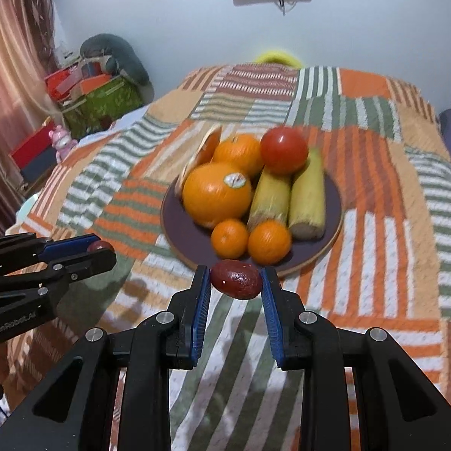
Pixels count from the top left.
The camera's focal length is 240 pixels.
[request] check: width of the red tomato at (283, 144) < 2 centimeters? (yes/no)
[reply] No.
[request] Find the distance between the red tomato at (283, 144) and the camera. (Unit: centimetres) Reply in plain English.
[reply] It's roughly 21.0 centimeters from the lens.
[request] Ranking the striped patchwork cloth at (415, 262) and the peeled pomelo segment at (205, 151) by distance from the camera, which comes out farther? Reply in plain English.
[reply] The peeled pomelo segment is deeper.
